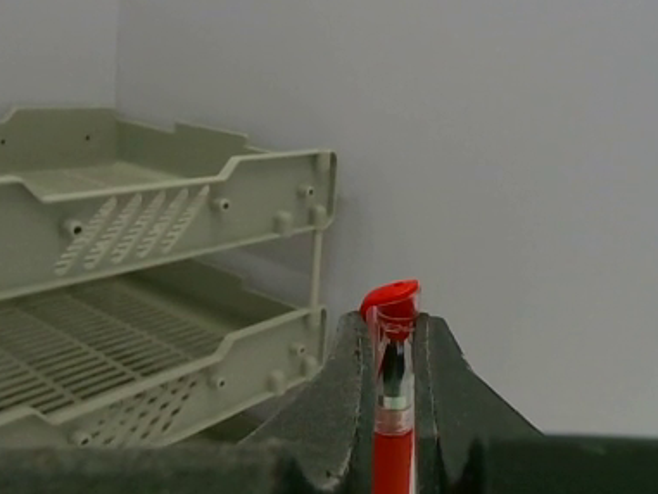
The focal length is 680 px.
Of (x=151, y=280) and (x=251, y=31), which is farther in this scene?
(x=151, y=280)

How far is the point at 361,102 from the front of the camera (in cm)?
41.8

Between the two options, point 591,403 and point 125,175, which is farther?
point 125,175

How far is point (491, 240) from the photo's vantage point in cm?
37.4

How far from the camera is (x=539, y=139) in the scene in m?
0.347

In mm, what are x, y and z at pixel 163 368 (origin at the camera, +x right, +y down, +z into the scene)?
(-106, 78, 454)

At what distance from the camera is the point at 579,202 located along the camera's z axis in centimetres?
33.8

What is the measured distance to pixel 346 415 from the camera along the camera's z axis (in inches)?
3.57

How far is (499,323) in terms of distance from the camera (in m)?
0.378

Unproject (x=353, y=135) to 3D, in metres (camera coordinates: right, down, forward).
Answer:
(0.016, -0.070, 0.426)

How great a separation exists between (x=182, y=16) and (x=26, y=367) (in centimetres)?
26.6

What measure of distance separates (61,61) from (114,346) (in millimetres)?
225

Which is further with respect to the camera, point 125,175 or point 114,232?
point 125,175

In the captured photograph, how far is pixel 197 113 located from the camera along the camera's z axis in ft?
1.691

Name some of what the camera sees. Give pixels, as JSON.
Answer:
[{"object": "slim red plastic pen", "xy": [391, 472]}]

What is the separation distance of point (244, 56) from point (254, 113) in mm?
40

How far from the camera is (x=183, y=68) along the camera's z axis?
1.700ft

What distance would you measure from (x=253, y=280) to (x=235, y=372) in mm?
111
